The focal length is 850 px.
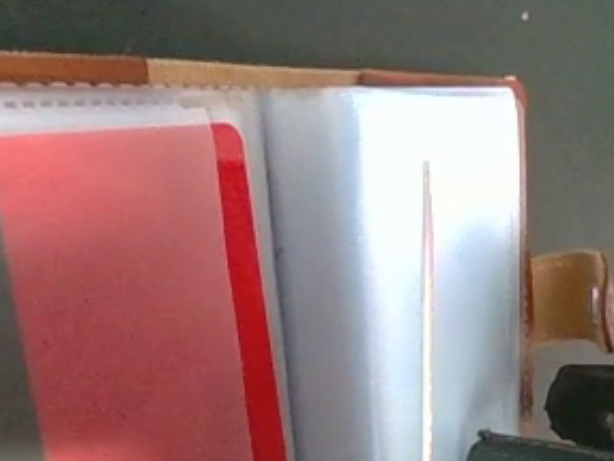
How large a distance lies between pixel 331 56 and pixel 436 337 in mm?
53

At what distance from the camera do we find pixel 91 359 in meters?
0.100

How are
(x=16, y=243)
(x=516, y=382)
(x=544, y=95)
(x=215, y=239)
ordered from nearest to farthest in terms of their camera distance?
(x=16, y=243), (x=215, y=239), (x=516, y=382), (x=544, y=95)

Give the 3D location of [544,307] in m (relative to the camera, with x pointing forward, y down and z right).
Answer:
(0.186, 0.017, 0.054)

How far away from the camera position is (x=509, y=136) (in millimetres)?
172

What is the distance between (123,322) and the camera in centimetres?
10.3

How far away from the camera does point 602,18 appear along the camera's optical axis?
0.755 feet

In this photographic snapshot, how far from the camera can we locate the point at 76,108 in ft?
0.332

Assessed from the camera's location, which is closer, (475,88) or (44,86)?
(44,86)

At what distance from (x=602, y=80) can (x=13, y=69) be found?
173 mm

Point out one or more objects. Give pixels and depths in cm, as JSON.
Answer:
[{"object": "red credit card", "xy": [52, 449], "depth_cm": 9.6}]

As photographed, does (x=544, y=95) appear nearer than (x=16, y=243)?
No

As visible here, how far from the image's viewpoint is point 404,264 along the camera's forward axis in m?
0.142

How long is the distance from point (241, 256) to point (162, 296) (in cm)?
1.5

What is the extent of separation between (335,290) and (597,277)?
2.86 inches

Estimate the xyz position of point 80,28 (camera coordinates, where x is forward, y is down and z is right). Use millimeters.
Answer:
(112, -25, -28)

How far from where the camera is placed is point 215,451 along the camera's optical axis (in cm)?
11.2

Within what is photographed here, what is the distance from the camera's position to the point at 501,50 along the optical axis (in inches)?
7.47
